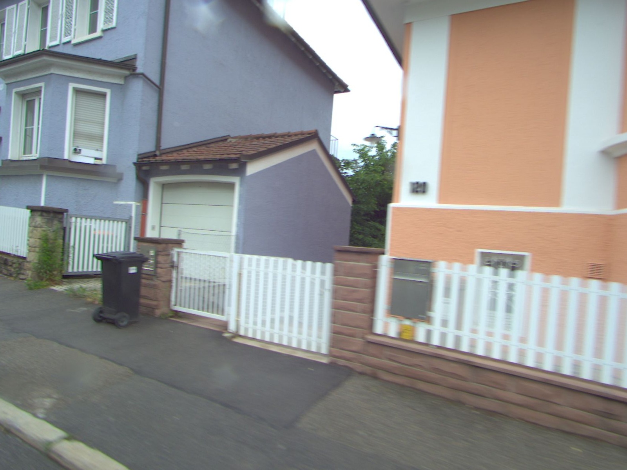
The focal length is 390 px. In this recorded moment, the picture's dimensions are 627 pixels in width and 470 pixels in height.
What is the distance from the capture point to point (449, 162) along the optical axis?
18.6 feet

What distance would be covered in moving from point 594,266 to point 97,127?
32.4 feet

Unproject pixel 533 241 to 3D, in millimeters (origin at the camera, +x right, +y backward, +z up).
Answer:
(2859, -5104, -79)

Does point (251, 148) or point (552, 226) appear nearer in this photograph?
point (552, 226)

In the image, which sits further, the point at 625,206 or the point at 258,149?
the point at 258,149

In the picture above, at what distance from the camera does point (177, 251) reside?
5533 millimetres

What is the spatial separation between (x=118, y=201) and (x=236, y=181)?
322cm

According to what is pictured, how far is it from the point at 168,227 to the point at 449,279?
697 centimetres

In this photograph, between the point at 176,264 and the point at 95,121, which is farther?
the point at 95,121

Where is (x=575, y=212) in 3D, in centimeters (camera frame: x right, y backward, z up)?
(326, -492, 26)

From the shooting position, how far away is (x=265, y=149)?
863 cm

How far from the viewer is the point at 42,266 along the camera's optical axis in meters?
6.85

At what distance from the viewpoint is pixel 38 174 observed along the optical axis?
8576mm

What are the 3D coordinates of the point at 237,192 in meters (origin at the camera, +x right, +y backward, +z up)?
(-1.52, -7.67, 0.82)

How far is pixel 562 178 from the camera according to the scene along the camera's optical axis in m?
5.05

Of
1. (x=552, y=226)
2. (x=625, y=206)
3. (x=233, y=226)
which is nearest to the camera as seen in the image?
(x=625, y=206)

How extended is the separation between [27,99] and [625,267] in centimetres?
1222

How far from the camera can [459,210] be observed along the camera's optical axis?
554cm

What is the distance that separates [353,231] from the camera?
14.9 m

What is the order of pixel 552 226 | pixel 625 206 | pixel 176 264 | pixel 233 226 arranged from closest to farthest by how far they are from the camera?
pixel 625 206, pixel 552 226, pixel 176 264, pixel 233 226

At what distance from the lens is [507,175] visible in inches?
210

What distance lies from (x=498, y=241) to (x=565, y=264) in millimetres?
791

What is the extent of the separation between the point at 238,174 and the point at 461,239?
4.34m
